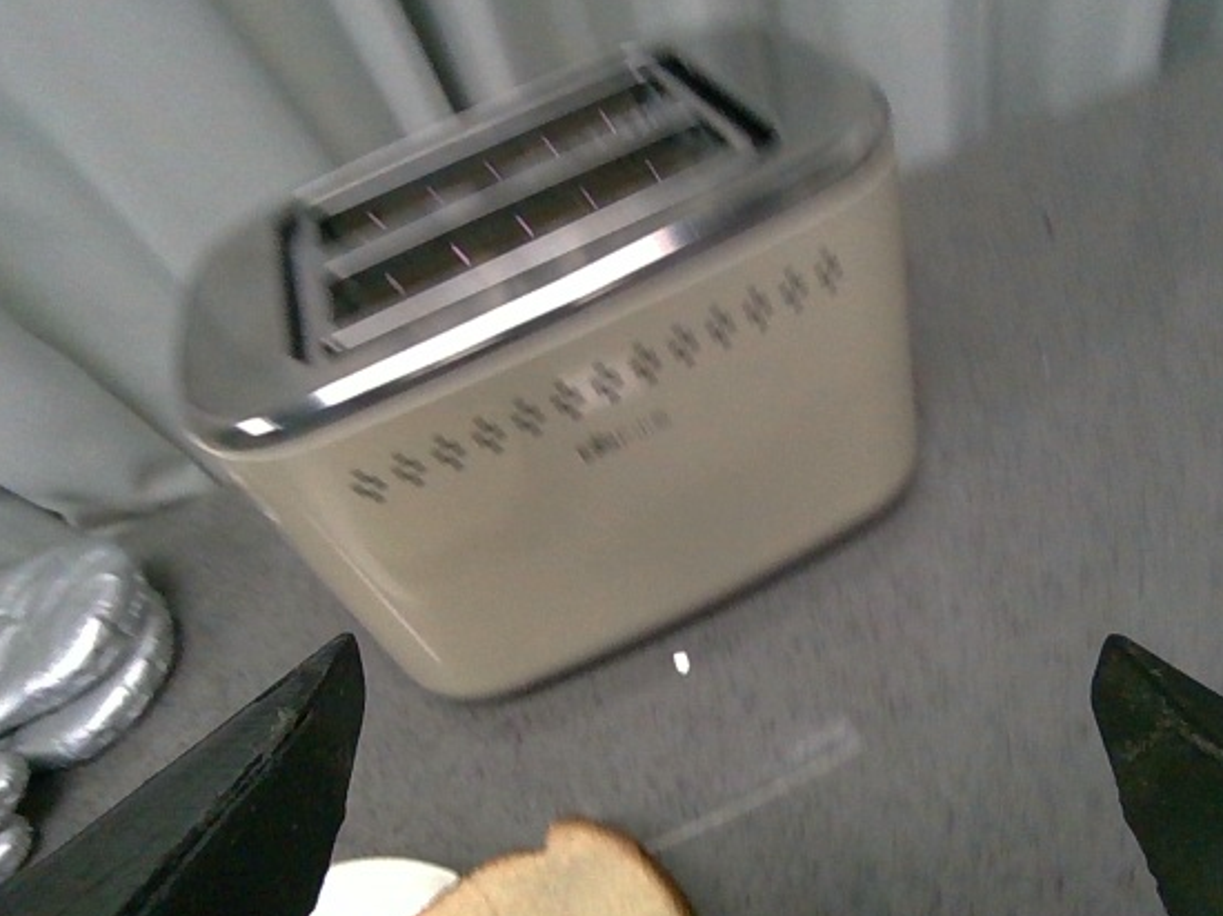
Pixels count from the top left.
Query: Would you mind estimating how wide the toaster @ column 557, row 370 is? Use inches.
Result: ~8.8 in
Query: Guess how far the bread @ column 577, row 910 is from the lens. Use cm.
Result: ~28.3 cm
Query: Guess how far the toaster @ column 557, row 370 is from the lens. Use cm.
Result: ~26.3 cm
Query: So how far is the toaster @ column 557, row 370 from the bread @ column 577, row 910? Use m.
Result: ~0.172 m
